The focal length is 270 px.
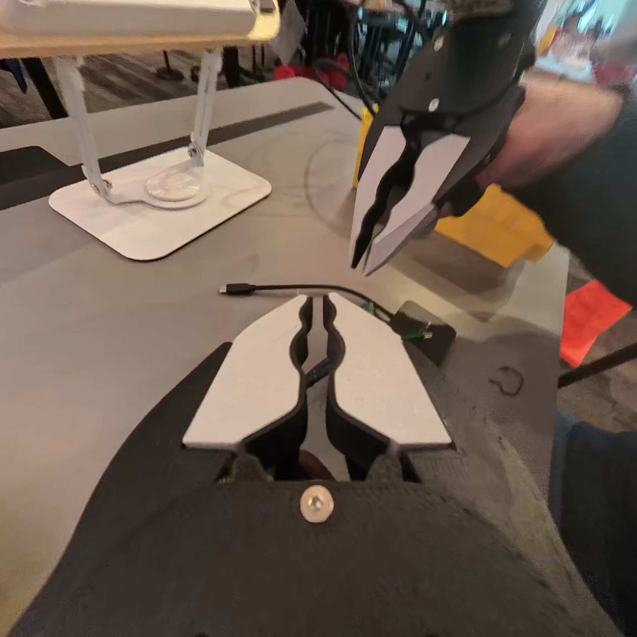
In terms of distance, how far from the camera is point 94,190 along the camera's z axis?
1.057 feet

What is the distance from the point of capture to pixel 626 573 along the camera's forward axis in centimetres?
18.3

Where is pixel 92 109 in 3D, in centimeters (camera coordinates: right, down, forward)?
(-157.4, -145.6, 186.3)

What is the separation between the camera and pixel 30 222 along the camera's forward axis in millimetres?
282

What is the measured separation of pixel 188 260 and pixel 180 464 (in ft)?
0.89

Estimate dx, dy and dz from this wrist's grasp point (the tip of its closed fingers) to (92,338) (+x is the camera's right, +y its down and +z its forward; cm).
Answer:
(-18.7, 2.7, 7.9)

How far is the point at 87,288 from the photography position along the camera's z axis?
0.25m

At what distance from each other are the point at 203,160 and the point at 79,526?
1.444 ft

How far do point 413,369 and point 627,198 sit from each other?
9.48 inches

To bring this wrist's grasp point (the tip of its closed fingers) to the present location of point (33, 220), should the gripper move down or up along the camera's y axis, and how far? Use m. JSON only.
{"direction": "up", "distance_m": 0.094}

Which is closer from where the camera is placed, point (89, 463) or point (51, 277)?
point (89, 463)

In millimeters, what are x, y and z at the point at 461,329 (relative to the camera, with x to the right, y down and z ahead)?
(158, 12, 294)

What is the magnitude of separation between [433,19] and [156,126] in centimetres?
425.3

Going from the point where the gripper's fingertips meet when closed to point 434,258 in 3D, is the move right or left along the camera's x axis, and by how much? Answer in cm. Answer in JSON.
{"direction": "right", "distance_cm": 15.7}

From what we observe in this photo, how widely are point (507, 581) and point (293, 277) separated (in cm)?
27.8

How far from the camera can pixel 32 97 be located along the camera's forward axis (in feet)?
5.98

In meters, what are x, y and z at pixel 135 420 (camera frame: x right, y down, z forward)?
(-0.131, 0.073, 0.192)

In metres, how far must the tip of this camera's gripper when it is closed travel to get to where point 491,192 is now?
0.31

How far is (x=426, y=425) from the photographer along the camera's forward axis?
0.07 meters

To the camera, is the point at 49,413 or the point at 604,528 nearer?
the point at 49,413

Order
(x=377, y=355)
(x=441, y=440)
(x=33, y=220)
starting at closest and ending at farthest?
(x=441, y=440), (x=377, y=355), (x=33, y=220)

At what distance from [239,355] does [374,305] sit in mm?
219

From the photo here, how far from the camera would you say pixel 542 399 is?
25.8 centimetres

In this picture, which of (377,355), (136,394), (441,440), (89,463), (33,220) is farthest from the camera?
(33,220)

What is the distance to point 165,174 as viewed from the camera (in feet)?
1.17

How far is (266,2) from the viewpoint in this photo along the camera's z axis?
0.943ft

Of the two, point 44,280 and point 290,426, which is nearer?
point 290,426
